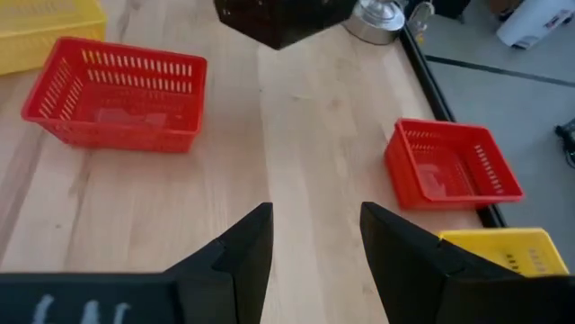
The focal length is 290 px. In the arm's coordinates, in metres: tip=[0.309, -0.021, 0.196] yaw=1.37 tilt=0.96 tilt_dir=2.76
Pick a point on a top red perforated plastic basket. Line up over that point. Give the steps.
Top red perforated plastic basket: at (117, 97)
Spot straight below the gripper: (246, 300)
Error right in the image ≈ -0.173 m
Error up in the image ≈ 0.215 m
Image right, in the arm's axes = (cos(yaw), sin(yaw)) = (cos(1.37), sin(1.37)) = (0.199, 0.980)
Image up, in the arm's axes = (-sin(yaw), cos(yaw)) = (-0.980, 0.199)
Move = error right * image right + error up * image up = -0.173 * (0.199, 0.980) + 0.215 * (-0.980, 0.199) = (-0.245, -0.127) m
New position = tip + move = (0.309, -0.021) + (-0.245, -0.127) = (0.064, -0.148) m
Length of the move = sqrt((-0.245)^2 + (-0.127)^2) = 0.276 m
Lined up before the move (within 0.02 m)? 0.276 >= 0.02, so no
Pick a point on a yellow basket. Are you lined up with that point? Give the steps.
Yellow basket: at (30, 31)
Spot straight below the gripper: (246, 300)
Error right in the image ≈ -0.249 m
Error up in the image ≈ 0.235 m
Image right, in the arm's axes = (cos(yaw), sin(yaw)) = (cos(1.37), sin(1.37)) = (0.199, 0.980)
Image up, in the arm's axes = (-sin(yaw), cos(yaw)) = (-0.980, 0.199)
Move = error right * image right + error up * image up = -0.249 * (0.199, 0.980) + 0.235 * (-0.980, 0.199) = (-0.280, -0.197) m
New position = tip + move = (0.309, -0.021) + (-0.280, -0.197) = (0.029, -0.218) m
Length of the move = sqrt((-0.280)^2 + (-0.197)^2) = 0.342 m
Lined up (within 0.02 m)? 0.342 >= 0.02, so no
